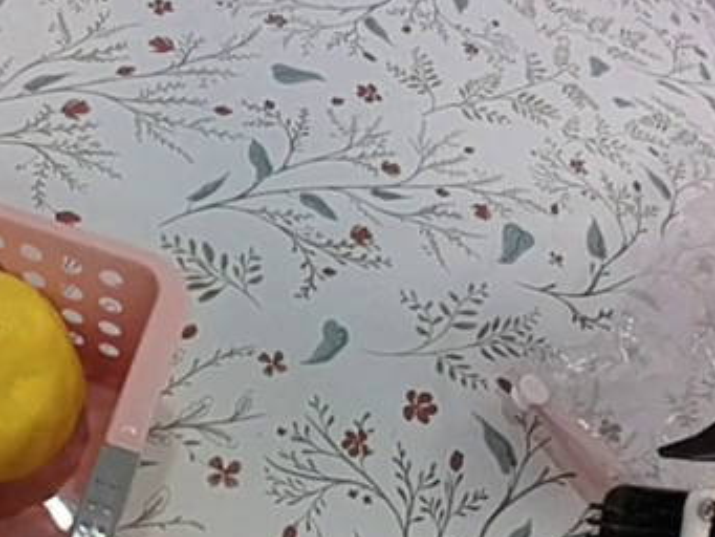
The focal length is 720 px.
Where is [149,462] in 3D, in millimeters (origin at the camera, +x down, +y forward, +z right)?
(76, 264, -81)

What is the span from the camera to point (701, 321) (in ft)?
1.329

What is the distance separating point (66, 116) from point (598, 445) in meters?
0.319

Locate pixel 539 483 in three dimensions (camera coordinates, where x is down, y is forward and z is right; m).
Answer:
(0.096, 0.311, 0.085)

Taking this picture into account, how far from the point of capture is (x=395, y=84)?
43.6cm

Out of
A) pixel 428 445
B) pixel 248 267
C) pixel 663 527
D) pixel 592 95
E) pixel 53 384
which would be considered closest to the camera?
pixel 663 527

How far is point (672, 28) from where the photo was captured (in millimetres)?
627

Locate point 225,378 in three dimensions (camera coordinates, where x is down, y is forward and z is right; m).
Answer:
(0.046, 0.294, -0.055)

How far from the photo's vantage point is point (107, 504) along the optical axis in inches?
6.73

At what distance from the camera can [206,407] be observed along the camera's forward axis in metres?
0.284

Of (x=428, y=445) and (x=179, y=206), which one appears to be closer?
(x=428, y=445)

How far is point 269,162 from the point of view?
1.214 ft

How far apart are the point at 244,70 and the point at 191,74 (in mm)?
32

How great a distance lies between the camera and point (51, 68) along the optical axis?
1.201 ft

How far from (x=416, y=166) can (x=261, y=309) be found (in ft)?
0.442

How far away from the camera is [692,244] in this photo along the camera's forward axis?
445mm

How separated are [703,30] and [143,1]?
1.788 feet

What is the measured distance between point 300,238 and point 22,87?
0.176 m

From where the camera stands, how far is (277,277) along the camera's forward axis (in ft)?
1.084

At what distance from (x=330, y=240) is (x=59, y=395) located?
0.553 feet

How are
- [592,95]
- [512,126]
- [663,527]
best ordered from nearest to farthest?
[663,527] → [512,126] → [592,95]

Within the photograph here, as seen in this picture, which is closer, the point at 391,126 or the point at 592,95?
the point at 391,126

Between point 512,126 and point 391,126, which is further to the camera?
point 512,126
